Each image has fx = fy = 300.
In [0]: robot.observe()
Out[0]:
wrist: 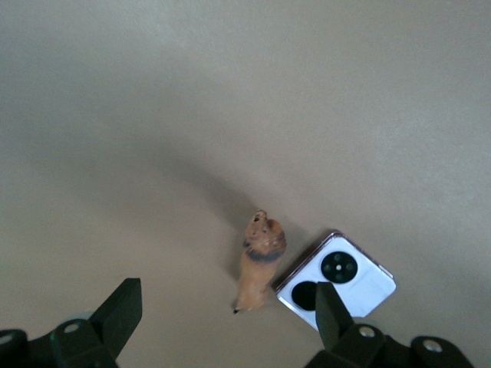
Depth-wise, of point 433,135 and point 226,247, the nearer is point 433,135.
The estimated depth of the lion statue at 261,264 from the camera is 224mm.
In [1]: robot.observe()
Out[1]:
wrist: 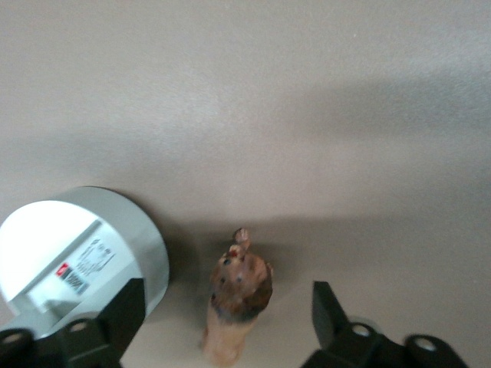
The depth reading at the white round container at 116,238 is 190mm.
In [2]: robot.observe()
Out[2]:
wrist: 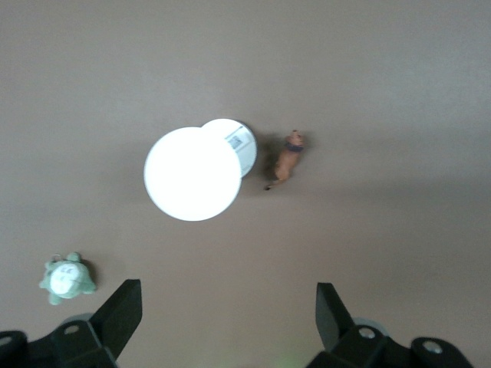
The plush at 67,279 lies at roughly 614mm from the camera.
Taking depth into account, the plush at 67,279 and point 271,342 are 463mm apart.
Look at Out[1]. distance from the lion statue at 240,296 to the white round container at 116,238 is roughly 96mm
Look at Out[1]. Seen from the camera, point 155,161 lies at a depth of 208mm.
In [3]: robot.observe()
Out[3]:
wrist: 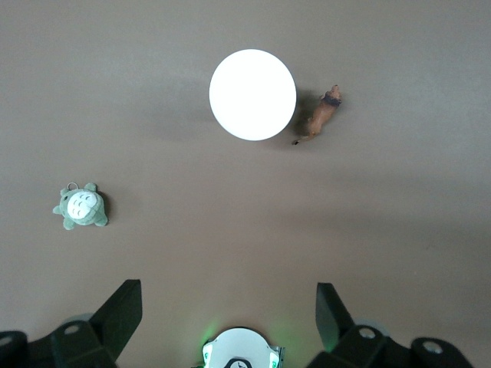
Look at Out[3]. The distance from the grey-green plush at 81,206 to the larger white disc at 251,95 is 447mm.
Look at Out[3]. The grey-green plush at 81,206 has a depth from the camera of 613mm.
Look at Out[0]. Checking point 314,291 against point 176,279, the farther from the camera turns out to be point 176,279.
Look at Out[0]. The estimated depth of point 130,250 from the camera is 310mm.
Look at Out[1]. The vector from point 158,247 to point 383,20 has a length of 202mm.
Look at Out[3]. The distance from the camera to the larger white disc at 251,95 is 386mm.
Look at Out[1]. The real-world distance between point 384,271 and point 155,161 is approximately 174mm.
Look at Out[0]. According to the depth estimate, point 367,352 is 95mm from the camera.
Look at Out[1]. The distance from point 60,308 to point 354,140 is 244mm.
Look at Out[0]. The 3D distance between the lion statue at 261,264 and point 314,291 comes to 71mm.
